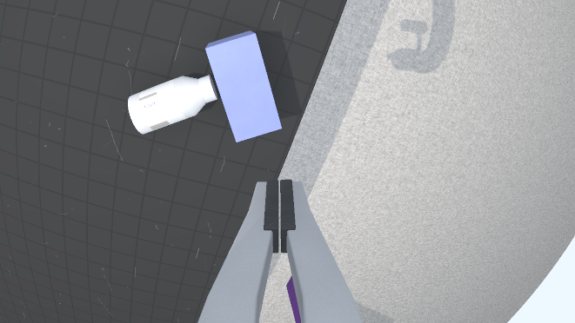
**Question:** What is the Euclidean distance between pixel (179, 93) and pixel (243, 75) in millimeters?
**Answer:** About 74 millimetres

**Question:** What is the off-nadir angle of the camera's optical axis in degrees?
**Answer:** About 29 degrees

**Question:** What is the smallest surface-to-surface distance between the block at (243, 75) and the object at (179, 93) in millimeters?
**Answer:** About 8 millimetres

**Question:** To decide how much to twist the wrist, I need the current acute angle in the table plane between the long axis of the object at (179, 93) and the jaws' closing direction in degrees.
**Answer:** About 15 degrees

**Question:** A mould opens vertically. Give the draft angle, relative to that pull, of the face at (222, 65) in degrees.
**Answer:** About 90 degrees

